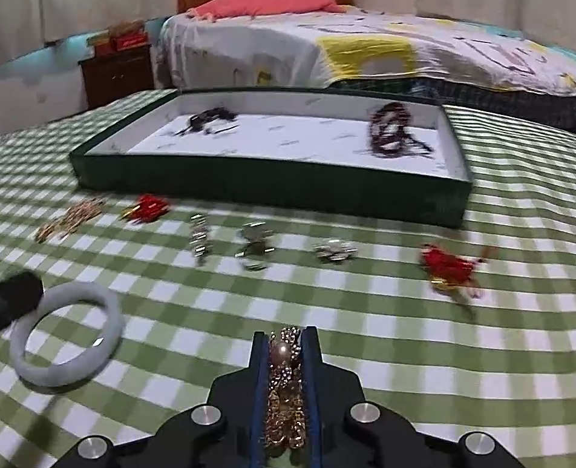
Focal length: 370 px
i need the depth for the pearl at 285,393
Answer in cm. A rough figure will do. 12
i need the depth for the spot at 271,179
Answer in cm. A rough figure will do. 25
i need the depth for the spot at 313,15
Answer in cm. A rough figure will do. 178
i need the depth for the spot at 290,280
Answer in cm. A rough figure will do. 20
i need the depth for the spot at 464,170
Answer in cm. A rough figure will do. 25
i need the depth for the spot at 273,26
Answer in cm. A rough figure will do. 81
